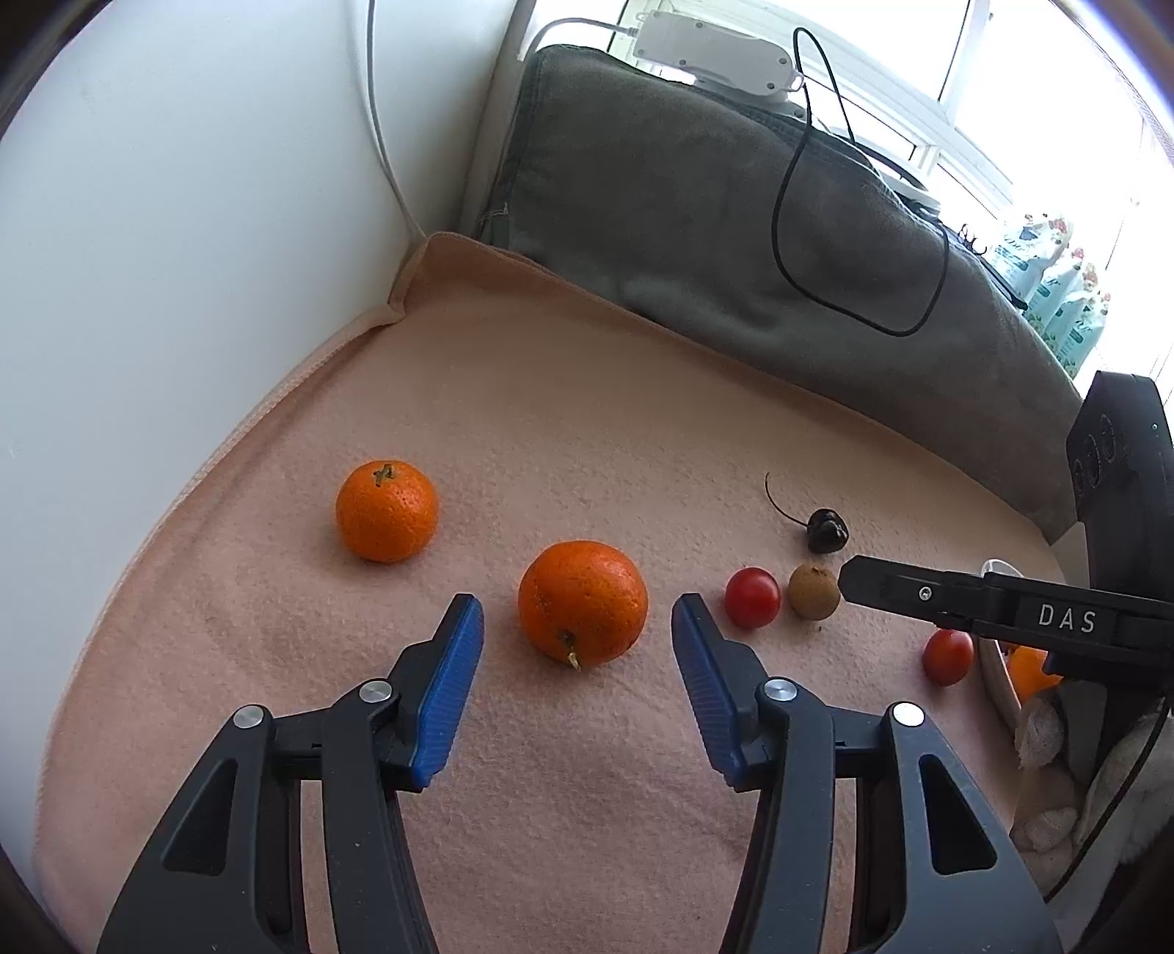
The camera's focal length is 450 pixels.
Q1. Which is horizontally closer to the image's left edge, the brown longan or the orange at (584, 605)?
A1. the orange

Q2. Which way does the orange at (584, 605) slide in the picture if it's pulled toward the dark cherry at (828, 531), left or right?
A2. right

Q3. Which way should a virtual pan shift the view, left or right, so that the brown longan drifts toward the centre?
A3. right

